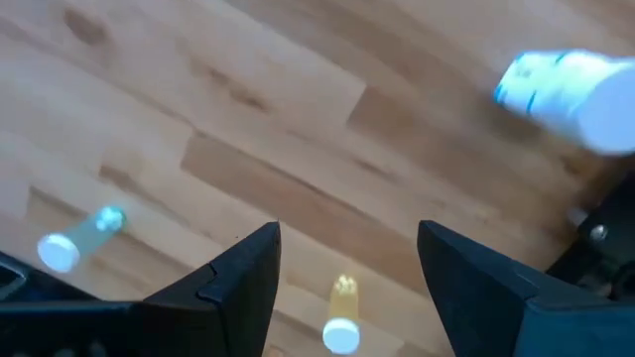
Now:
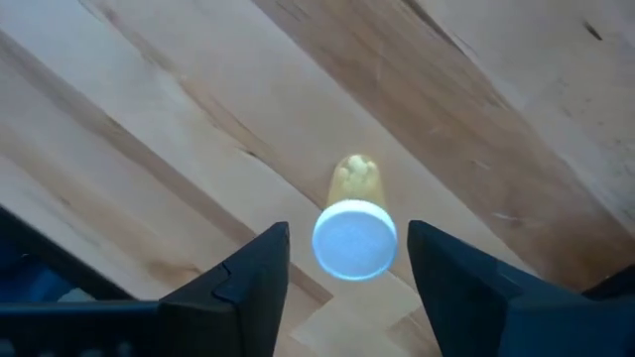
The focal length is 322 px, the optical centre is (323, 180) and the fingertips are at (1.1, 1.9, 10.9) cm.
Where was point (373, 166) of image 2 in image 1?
[353, 279]
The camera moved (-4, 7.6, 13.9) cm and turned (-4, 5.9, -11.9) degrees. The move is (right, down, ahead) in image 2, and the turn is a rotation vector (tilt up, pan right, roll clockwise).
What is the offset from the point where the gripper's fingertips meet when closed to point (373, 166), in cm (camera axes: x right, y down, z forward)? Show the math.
In image 1: (353, 279)
Lens distortion: small
Corrected for the turn = (353, 279) rotated by (4, -5.9, 11.9) degrees = (301, 255)
Shift in y = 255 - 166 = 89 px
Pixels from centre = 255 - 180 = 75 px
Depth = (focal length × move down - pixels from centre × move ahead) / shift = (322 × 7.6 - 75 × 13.9) / 89 = (2447.2 - 1042.5) / 89 = 1404.7 / 89 = 15.8 cm
Right of the camera = (x - centre x) × depth / focal length = (373 - 323) × 15.8 / 322 = 2.5 cm
Down from the camera = (y - centre y) × depth / focal length = (166 - 180) × 15.8 / 322 = -0.7 cm
From the fingertips = (right, down, depth) - fingertips = (2.5, -0.7, 15.8) - (1.1, 1.9, 10.9) = (1.4, -2.6, 4.9) cm
Would closing now pinch that exact spot? no
